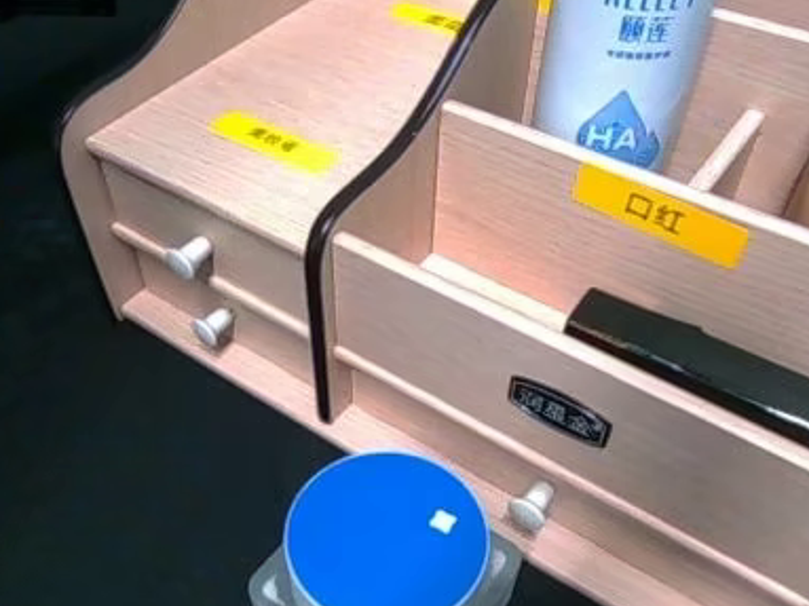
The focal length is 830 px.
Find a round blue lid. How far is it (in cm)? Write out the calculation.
Location: (387, 531)
Edge pixels: (286, 541), (486, 541)
Size in pixels = 486 - 286 = 200 px
Actual size ≈ 5.2 cm
Depth = focal length * actual size / size in pixels = 830 * 5.2 / 200 = 21.6 cm
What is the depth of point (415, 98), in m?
0.301
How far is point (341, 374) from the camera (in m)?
0.287
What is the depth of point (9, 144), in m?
0.437
